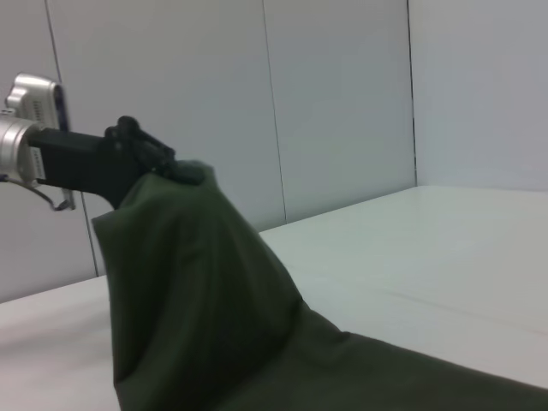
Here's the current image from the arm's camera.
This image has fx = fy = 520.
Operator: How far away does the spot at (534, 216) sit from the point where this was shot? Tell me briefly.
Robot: The depth is 0.866 m.
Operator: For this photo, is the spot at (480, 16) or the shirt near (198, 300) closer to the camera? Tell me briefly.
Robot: Looks like the shirt near (198, 300).
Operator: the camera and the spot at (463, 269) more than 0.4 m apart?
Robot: yes
